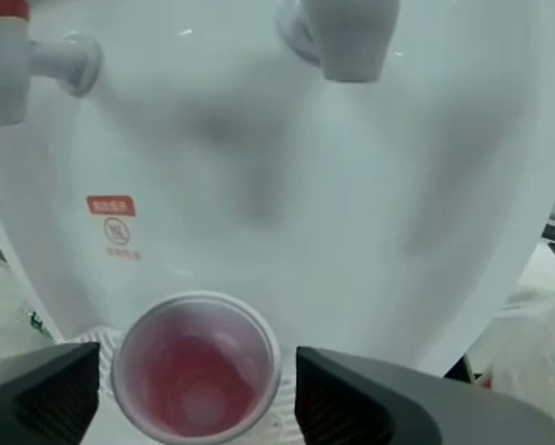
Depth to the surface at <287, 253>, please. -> It's about 0.118 m away.
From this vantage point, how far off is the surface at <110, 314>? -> Estimated at 0.155 m.
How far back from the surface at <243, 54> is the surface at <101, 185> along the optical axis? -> Looks like 0.024 m.
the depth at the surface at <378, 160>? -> That's 0.096 m.
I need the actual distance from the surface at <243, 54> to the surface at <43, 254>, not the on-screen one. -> Roughly 0.175 m in a straight line.
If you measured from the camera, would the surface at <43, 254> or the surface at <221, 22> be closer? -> The closer one is the surface at <221, 22>.
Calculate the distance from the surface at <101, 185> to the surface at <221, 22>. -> roughly 0.101 m
